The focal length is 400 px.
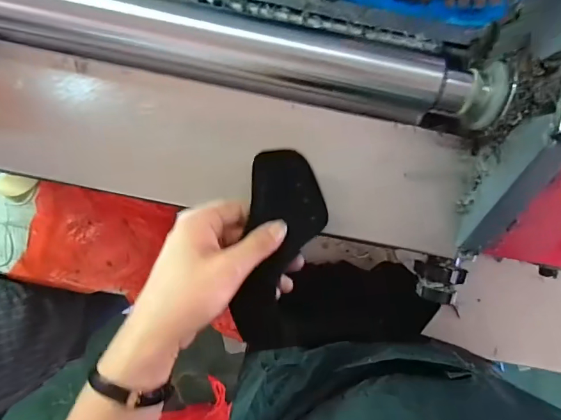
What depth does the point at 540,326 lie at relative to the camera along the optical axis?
533 mm

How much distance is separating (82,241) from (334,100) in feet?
1.24

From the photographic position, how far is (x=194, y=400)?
4.265 ft

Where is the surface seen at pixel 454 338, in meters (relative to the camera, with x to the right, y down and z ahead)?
(0.237, 0.177, 0.531)

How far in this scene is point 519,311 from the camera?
534mm

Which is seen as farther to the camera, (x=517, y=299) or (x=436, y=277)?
(x=517, y=299)

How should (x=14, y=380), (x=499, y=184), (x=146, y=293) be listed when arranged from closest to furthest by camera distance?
(x=146, y=293), (x=499, y=184), (x=14, y=380)

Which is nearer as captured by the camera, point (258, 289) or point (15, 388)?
point (258, 289)

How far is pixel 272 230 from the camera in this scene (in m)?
0.30

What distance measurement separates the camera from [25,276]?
1.680 ft

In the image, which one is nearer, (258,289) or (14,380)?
(258,289)

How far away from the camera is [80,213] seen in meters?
0.51

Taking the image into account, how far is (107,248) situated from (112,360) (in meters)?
0.30

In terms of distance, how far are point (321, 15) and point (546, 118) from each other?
0.20 m

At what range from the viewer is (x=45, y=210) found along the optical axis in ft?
1.66

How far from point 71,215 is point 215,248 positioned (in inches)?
12.75

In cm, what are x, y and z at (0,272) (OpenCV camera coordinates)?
(-37.4, 8.5, 51.9)

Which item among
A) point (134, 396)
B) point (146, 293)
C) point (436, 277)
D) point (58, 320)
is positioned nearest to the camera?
point (134, 396)

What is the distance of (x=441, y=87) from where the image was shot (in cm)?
29.4

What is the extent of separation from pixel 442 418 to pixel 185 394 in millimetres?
1242

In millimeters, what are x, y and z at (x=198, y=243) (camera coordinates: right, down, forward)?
(-56, 24, 269)

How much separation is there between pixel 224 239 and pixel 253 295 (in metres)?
0.05

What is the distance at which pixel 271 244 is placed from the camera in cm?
29.6
